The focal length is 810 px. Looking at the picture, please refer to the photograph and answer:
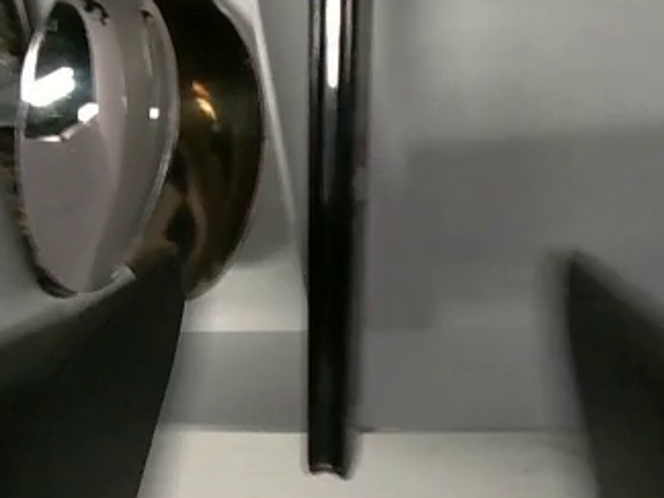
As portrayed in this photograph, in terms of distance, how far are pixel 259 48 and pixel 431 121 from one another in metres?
0.04

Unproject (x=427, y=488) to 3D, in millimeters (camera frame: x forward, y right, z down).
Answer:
(220, 26, 64)

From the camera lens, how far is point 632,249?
170mm

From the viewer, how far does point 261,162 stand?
6.47 inches

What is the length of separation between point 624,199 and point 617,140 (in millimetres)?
14

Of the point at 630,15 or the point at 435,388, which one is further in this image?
the point at 435,388

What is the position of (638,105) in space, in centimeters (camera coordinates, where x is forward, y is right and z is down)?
(15.6, 6.2, -2.9)

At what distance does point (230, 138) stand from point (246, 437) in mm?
97

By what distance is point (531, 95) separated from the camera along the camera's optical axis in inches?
6.32

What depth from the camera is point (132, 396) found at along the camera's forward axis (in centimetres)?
12.7

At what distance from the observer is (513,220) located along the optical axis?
174mm

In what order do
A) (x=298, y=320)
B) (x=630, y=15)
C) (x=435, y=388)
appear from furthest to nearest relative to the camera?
(x=298, y=320) > (x=435, y=388) > (x=630, y=15)

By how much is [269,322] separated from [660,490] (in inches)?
4.76

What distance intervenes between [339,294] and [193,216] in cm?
4.0

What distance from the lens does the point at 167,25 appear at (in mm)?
157

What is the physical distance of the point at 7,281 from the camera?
0.20m

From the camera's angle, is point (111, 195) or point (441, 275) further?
point (441, 275)

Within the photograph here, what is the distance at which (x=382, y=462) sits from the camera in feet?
0.72

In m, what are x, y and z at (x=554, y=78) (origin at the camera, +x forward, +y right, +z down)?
(0.158, 0.045, -0.035)

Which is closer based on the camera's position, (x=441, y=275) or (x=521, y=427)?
(x=521, y=427)

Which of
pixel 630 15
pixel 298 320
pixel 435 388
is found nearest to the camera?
pixel 630 15

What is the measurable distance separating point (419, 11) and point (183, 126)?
0.170ft

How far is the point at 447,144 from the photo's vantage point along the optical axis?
6.66 inches
